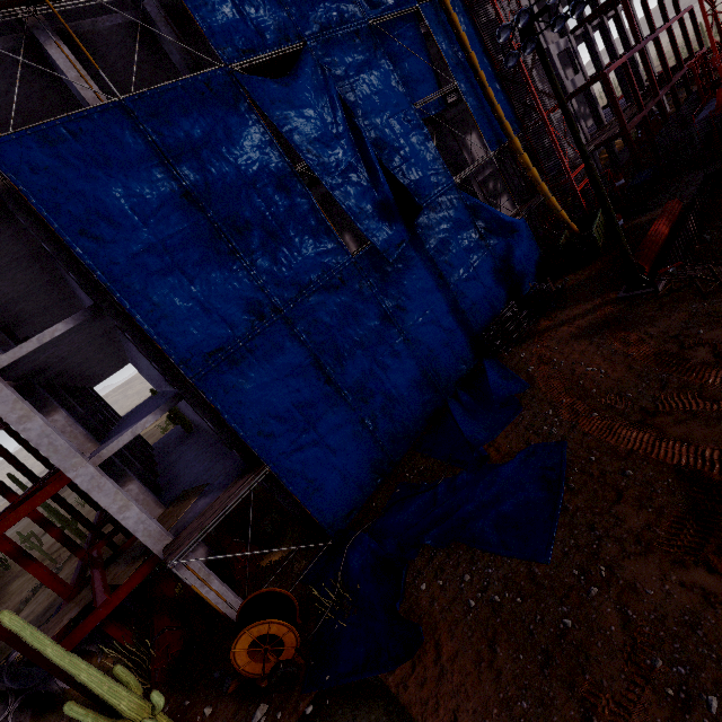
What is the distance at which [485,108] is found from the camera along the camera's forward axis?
20.5m

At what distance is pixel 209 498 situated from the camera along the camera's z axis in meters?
14.3

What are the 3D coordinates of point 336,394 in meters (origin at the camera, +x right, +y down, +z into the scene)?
(-0.96, 1.32, 14.27)

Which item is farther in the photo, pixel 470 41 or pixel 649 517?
pixel 470 41

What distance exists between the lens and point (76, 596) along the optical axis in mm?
14242

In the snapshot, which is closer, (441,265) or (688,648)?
(688,648)

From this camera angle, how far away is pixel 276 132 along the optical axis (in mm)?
19781

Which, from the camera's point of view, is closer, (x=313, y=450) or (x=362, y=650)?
(x=362, y=650)

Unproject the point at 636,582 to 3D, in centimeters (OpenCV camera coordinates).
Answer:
(555, 446, 726)

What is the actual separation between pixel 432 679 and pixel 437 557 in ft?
9.51

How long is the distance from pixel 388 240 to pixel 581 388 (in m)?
9.45

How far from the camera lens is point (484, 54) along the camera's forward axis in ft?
68.3

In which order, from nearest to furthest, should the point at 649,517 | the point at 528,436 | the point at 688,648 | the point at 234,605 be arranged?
the point at 688,648, the point at 649,517, the point at 528,436, the point at 234,605

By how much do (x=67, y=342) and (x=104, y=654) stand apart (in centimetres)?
1432

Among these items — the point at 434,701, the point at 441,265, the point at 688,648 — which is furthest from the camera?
the point at 441,265

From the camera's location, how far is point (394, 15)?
17656 mm

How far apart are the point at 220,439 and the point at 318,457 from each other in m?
6.60

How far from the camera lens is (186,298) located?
11719 millimetres

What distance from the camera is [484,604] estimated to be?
866 centimetres

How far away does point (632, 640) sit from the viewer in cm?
661

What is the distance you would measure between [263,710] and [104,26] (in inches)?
887

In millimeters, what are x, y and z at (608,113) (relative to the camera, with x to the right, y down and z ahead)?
(26387, -26387, 38469)

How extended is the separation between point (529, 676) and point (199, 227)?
1464 centimetres
